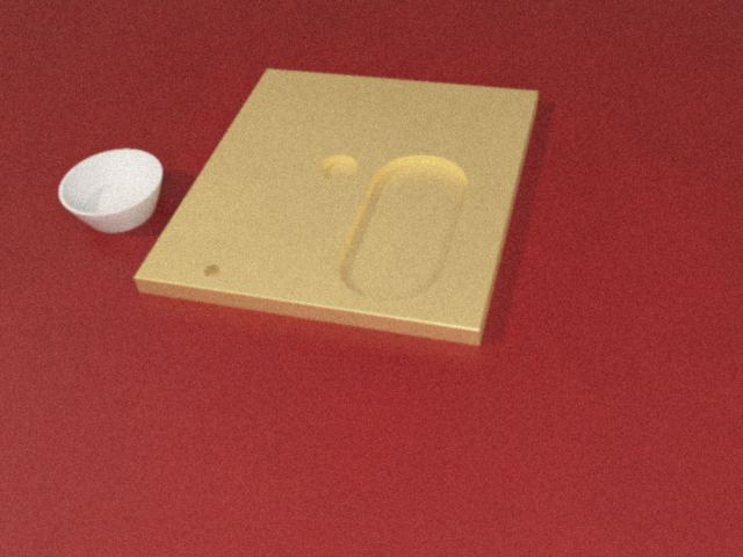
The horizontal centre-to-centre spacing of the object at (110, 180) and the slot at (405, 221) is 16.4cm.
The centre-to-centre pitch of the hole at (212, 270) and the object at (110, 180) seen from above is 9.0cm.
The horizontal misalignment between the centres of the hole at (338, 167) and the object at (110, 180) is 12.4cm.
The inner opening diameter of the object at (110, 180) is 5.3cm.
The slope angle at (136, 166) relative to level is 67°.
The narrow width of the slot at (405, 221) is 5.2cm.
